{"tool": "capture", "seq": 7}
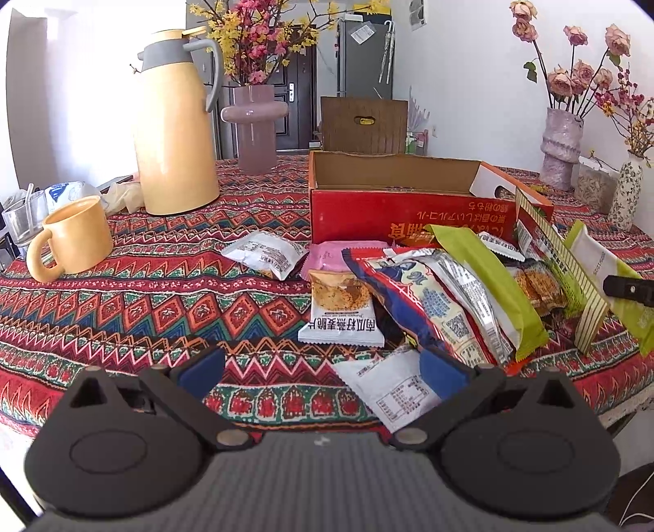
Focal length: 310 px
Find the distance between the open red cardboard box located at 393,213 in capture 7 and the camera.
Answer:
12.6 in.
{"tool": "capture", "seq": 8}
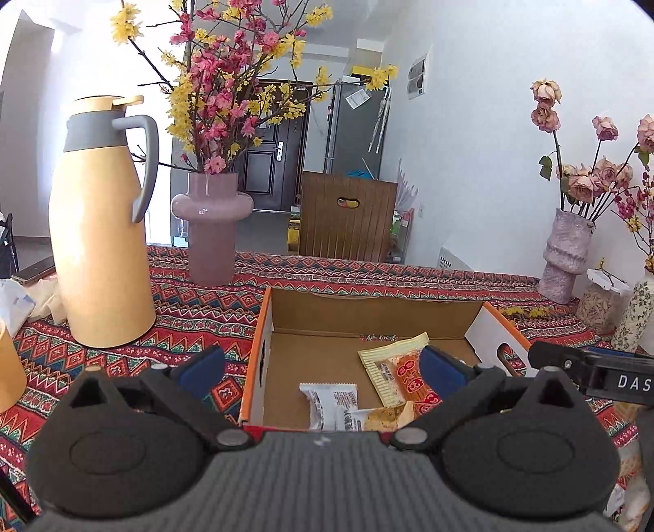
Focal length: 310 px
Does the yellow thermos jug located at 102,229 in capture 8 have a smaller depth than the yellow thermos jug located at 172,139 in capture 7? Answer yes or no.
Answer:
Yes.
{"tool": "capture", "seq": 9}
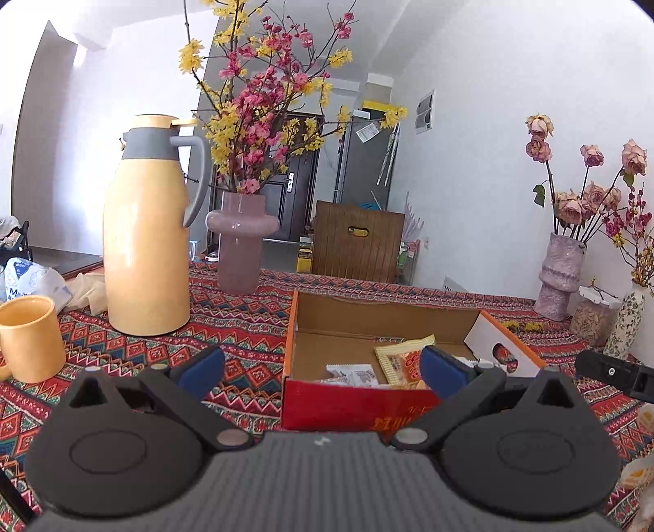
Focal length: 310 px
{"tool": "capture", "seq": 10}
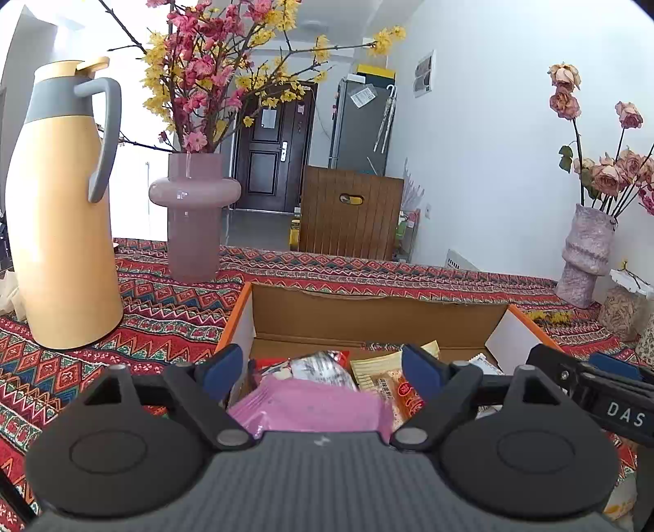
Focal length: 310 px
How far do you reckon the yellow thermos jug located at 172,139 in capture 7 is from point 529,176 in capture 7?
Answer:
37.3 in.
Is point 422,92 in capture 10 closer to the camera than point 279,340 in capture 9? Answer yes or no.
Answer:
No.
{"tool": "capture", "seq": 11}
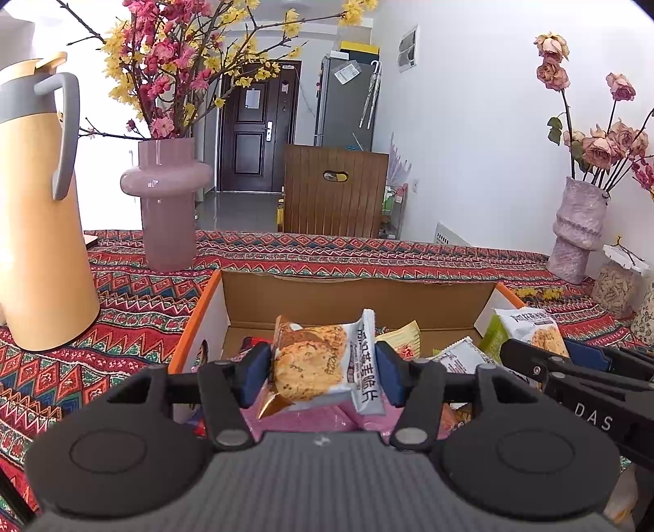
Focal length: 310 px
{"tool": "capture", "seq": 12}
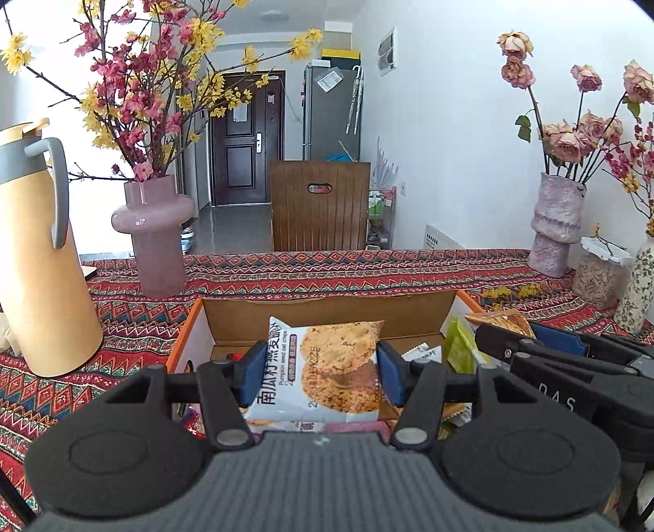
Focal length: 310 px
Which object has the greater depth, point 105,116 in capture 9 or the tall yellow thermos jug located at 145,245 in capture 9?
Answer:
Point 105,116 in capture 9.
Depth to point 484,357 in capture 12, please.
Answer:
10.8 in.
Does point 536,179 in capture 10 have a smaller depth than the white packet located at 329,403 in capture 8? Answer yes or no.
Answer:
No.
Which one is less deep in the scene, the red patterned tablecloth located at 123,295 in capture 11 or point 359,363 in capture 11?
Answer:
Point 359,363 in capture 11.
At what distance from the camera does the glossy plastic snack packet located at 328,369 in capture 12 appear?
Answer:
5.2 in.
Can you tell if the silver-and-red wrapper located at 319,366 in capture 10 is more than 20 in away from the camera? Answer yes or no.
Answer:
No.
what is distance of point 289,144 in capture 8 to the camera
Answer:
176.8 in.
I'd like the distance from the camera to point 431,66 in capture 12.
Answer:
51.0 in.
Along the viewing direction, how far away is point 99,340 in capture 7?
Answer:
8.4 in.
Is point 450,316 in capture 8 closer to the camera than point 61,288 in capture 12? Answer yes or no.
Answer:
No.
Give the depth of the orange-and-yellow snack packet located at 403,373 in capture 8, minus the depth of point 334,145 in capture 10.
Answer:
-99.0 in.
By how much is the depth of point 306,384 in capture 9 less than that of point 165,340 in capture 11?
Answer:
1.6 in.
